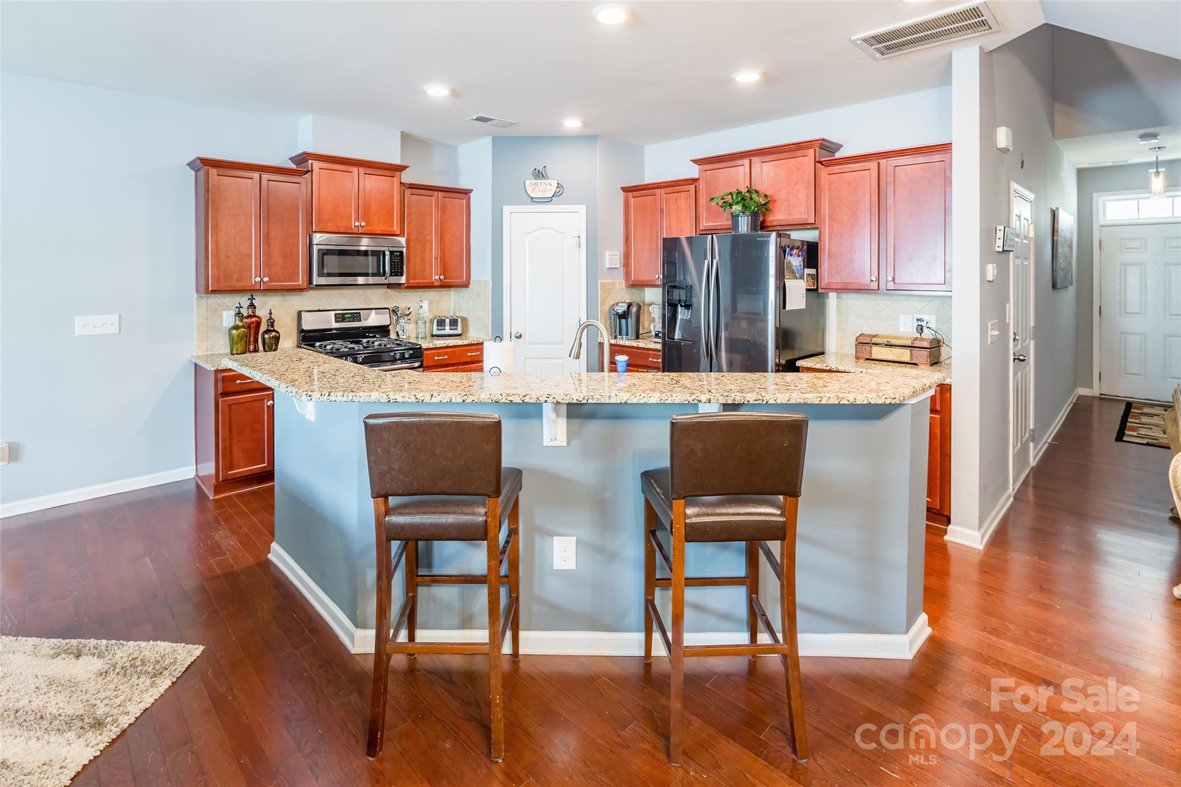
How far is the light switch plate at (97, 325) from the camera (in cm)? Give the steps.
Endpoints: (74, 326), (120, 324)
Physical span ≈ 30.4 cm
Apparent span = √((120 − 74)² + (326 − 324)²) = 46 px
Focal length ≈ 530 px
Depth = focal length × physical span ÷ apparent span = 530 × 30.4 ÷ 46 = 350.3 cm
